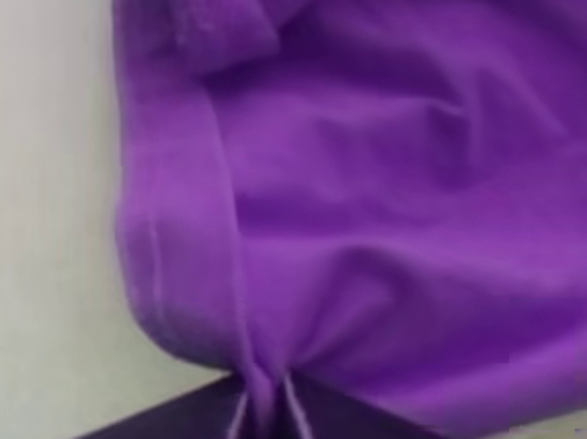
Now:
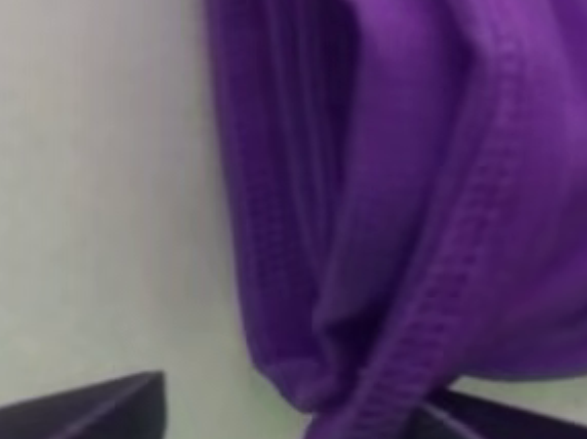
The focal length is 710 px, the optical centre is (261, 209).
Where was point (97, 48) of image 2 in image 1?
out of view
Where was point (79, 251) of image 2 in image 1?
out of view
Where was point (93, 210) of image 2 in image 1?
out of view
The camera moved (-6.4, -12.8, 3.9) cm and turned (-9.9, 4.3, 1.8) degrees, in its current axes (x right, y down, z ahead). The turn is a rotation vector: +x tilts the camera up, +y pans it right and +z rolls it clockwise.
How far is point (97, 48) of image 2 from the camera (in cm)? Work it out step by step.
Same point in image 1: out of view, so can't triangulate
Depth by eye ≈ 12.0 cm
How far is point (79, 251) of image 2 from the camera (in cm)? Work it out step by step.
Same point in image 1: out of view, so can't triangulate
Depth by eye ≈ 12.0 cm
